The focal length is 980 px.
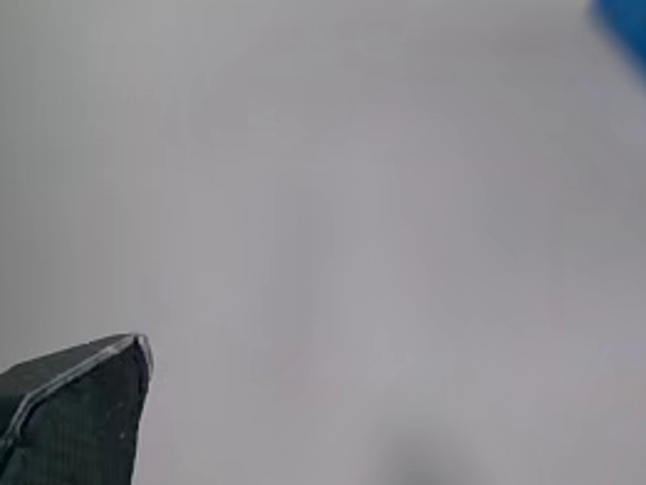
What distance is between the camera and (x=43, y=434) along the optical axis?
0.245 feet

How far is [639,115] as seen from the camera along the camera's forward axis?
0.853 feet

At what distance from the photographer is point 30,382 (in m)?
0.08

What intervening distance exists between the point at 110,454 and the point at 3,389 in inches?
0.62

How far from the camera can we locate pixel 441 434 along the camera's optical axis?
176 mm

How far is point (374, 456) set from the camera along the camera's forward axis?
17.3cm

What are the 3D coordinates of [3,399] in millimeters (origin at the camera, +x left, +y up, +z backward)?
(24, -12, -75)

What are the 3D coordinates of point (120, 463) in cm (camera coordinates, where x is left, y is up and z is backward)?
(1.9, -2.1, -9.3)

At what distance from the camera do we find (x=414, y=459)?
0.567 feet

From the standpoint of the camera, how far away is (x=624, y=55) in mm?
276

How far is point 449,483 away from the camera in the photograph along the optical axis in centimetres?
16.9

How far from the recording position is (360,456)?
0.566ft

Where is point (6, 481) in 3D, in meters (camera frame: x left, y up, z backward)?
(0.022, -0.016, -0.068)
